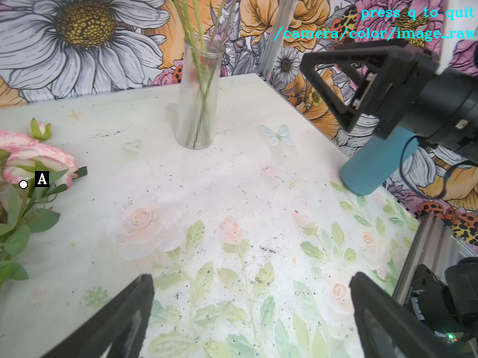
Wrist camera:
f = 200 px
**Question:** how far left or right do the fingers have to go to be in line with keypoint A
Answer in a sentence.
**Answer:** That's 33.4 cm left.

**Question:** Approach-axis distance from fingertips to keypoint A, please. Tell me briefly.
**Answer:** Around 20.1 cm to go.

